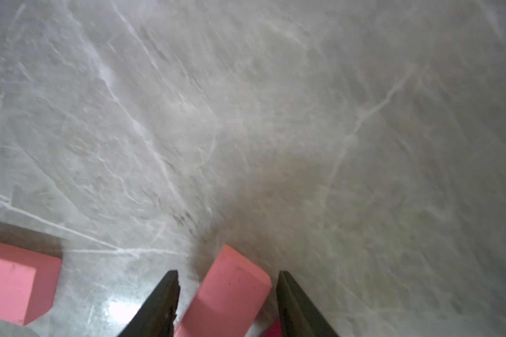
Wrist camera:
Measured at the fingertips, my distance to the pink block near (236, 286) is 0.6 centimeters.
